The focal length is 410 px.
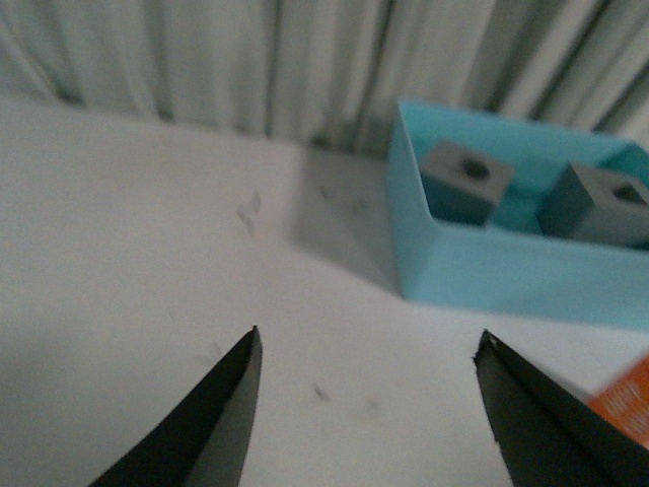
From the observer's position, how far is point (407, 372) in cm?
33.6

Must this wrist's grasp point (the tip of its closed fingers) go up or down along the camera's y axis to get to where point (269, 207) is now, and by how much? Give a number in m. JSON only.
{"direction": "up", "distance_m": 0.069}

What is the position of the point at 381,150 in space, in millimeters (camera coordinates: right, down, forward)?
(80, -136, 558)

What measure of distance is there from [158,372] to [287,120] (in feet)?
1.195

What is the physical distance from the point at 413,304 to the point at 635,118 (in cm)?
40.3

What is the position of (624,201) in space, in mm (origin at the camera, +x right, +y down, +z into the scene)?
(338, -54, 451)

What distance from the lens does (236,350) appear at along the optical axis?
0.090m

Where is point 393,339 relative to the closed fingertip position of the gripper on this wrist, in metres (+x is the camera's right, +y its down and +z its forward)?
(0.053, 0.059, 0.257)

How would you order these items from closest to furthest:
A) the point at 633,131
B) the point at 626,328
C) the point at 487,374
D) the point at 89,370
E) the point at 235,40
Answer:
the point at 487,374, the point at 89,370, the point at 626,328, the point at 235,40, the point at 633,131

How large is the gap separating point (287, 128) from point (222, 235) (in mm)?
207

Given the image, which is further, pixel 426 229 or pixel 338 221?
pixel 338 221

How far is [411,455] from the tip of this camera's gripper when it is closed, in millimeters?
229

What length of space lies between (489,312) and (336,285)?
0.495 ft

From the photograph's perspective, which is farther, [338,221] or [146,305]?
[338,221]

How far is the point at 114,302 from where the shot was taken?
338 mm

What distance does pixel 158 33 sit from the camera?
46.9 cm

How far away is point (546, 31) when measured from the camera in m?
0.446

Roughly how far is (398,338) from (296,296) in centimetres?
9.9

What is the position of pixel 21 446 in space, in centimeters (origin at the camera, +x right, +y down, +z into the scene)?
(-18.9, 12.3, 25.1)

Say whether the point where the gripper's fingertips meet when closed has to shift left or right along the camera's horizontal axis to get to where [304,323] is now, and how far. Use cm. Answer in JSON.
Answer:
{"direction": "left", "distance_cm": 2.6}

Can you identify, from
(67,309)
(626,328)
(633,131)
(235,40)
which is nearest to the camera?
(67,309)

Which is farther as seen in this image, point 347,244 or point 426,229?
point 347,244

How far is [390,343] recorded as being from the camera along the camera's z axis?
35.5 cm

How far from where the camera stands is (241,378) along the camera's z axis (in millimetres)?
81

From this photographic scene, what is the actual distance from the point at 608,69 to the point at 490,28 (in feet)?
0.498

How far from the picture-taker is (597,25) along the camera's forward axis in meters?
0.447

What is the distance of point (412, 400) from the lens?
12.50 inches
